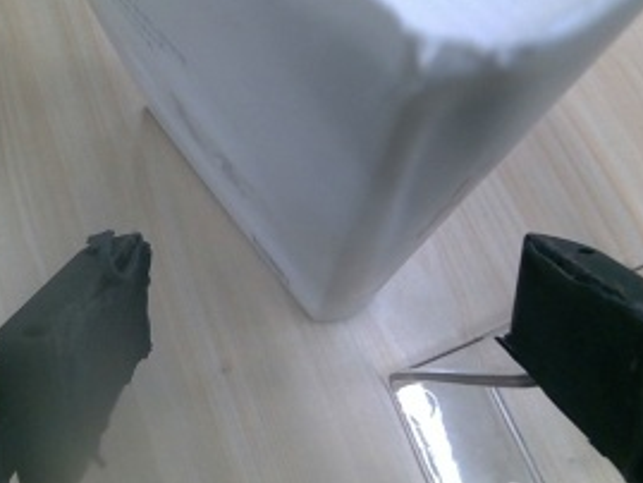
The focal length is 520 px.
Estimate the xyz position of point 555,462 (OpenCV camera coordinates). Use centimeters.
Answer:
(10.4, 9.8, 24.0)

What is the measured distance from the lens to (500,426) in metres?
0.242

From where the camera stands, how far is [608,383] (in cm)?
7.7

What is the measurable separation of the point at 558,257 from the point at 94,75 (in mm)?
268

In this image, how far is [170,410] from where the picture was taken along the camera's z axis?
232mm

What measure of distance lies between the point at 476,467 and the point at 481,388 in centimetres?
3.4

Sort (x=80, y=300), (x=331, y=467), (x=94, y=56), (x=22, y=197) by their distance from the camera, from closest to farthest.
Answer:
(x=80, y=300) < (x=331, y=467) < (x=22, y=197) < (x=94, y=56)

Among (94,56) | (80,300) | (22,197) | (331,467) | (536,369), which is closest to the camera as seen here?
(80,300)

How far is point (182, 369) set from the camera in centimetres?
23.7

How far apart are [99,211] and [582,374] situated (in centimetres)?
23.4

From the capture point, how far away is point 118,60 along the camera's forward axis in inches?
11.07

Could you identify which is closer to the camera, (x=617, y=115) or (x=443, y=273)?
(x=443, y=273)

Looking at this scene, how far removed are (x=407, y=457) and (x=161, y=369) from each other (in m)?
0.118

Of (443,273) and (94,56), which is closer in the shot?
(443,273)

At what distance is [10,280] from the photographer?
242mm

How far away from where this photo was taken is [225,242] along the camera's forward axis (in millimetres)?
256

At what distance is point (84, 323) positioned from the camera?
6.7 cm

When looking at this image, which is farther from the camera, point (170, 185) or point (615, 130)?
point (615, 130)

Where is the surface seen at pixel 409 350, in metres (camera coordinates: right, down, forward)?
(0.041, 0.051, 0.248)

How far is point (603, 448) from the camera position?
0.255 ft

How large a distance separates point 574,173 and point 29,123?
0.950 ft

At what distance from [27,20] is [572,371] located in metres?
0.323

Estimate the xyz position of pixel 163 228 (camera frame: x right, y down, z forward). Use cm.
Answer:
(-7.9, -0.7, 25.6)
